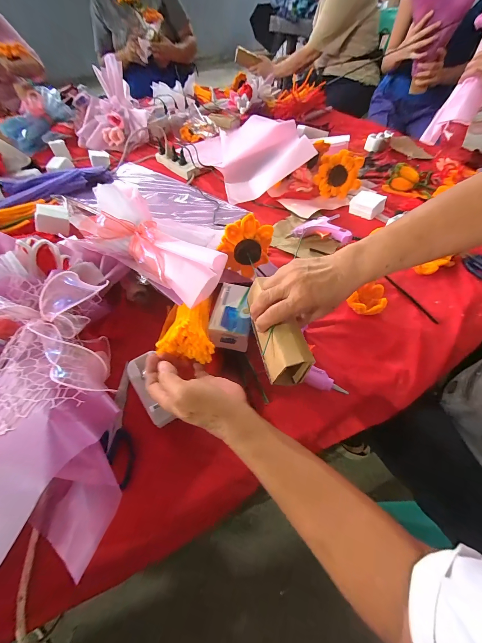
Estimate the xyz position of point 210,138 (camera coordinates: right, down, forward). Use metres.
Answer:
(-0.116, -0.694, 0.959)

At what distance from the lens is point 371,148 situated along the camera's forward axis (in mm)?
889

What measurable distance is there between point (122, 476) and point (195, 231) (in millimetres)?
436

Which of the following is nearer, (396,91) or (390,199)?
(390,199)

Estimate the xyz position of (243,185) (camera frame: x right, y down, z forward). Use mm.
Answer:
(7, -394, 731)

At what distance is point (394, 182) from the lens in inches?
27.23

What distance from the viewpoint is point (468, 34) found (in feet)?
2.468

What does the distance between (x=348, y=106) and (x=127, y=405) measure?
5.788ft

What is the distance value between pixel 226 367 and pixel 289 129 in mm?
817

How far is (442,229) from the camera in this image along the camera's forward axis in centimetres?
27.2

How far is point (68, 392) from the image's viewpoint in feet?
0.918

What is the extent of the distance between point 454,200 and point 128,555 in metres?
0.546

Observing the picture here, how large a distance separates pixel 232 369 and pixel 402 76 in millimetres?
1400

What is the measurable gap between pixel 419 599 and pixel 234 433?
0.556 ft

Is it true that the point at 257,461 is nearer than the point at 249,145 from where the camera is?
Yes

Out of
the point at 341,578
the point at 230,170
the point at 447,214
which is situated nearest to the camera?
the point at 341,578

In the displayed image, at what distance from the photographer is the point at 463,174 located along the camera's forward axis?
0.660m

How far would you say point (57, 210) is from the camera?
0.603m

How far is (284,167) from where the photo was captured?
68.5cm

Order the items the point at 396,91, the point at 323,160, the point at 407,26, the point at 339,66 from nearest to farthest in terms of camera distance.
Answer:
the point at 323,160, the point at 407,26, the point at 396,91, the point at 339,66

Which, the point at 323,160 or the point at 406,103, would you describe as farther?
the point at 406,103

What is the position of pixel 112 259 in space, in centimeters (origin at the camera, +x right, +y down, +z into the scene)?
(-24.0, -11.5, 46.8)

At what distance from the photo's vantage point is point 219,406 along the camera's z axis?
0.820 ft
